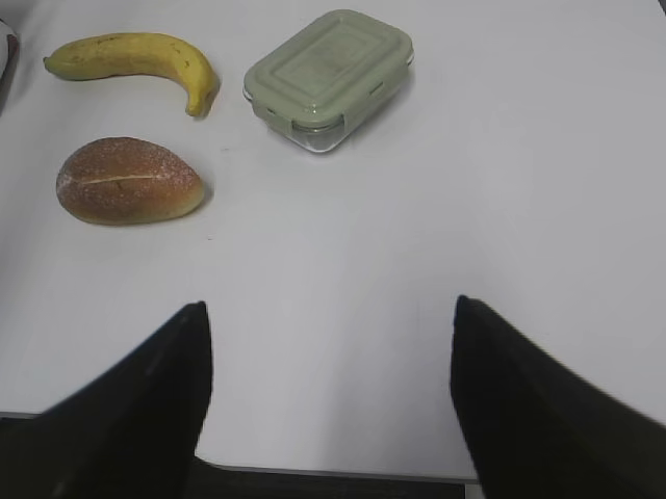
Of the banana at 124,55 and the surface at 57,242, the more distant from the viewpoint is the banana at 124,55.
